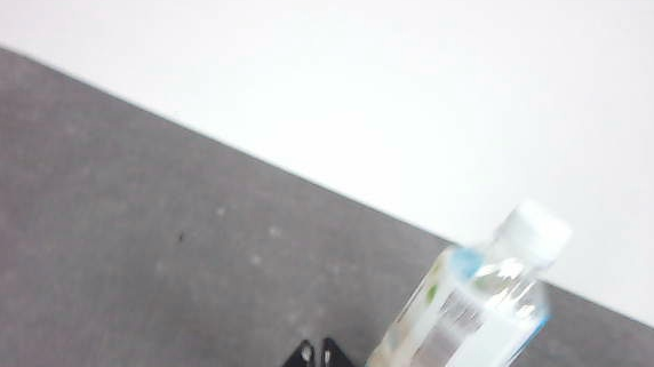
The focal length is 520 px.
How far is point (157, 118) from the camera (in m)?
0.694
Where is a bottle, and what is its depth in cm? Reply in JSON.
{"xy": [478, 306], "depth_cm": 25.2}
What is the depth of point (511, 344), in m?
0.259
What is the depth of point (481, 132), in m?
0.724
